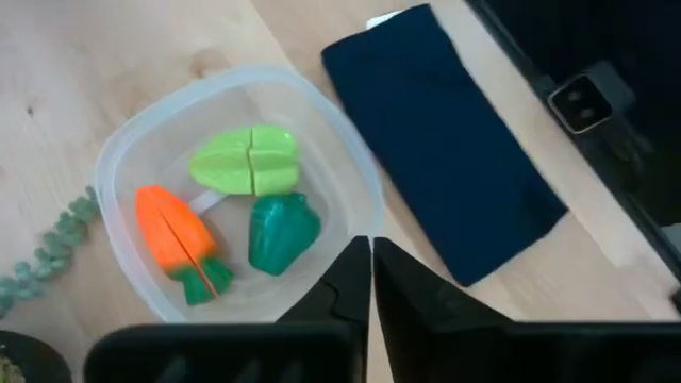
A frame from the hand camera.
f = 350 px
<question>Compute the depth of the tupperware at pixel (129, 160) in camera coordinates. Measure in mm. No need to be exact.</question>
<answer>233</answer>
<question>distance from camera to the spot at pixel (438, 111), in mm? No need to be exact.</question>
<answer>292</answer>
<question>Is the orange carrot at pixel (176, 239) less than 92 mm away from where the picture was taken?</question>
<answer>nope</answer>
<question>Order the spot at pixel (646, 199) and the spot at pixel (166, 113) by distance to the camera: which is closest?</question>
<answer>spot at pixel (166, 113)</answer>
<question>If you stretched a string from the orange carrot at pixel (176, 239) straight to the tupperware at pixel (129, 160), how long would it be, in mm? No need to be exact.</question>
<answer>68</answer>
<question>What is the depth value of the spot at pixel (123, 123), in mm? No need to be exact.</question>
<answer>270</answer>
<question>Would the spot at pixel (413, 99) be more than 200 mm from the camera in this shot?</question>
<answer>yep</answer>
